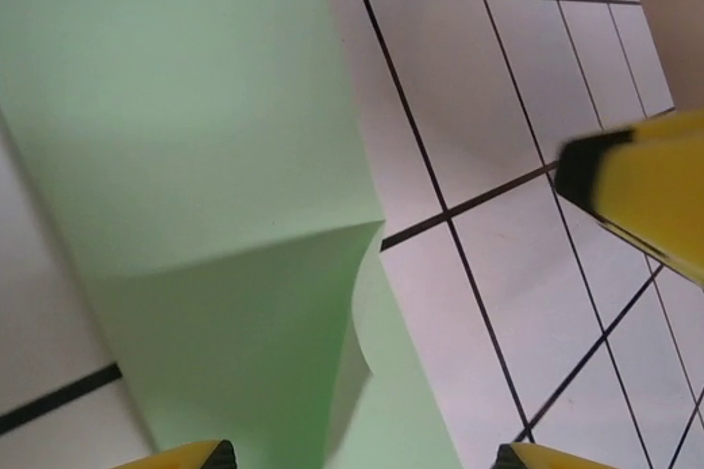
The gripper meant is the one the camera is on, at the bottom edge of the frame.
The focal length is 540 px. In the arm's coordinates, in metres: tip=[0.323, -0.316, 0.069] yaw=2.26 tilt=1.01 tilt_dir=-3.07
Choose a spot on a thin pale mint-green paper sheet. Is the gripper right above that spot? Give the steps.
Thin pale mint-green paper sheet: at (169, 85)
Going straight down, the gripper lands at: (205, 457)
Gap right in the image ≈ -0.022 m
Gap up in the image ≈ 0.099 m
Image right, in the arm's axes = (cos(yaw), sin(yaw)) = (cos(2.26), sin(2.26)) = (-0.636, 0.772)
Image up, in the arm's axes = (-sin(yaw), cos(yaw)) = (-0.772, -0.636)
Move = gap right × image right + gap up × image up = -0.022 × (-0.636, 0.772) + 0.099 × (-0.772, -0.636) = (-0.062, -0.080) m
Target = tip + move = (0.323, -0.316) + (-0.062, -0.080) = (0.261, -0.396) m
Distance to move = √((-0.062)² + (-0.080)²) = 0.101 m
Lined up (within 0.02 m)? 0.101 ≥ 0.02, so no
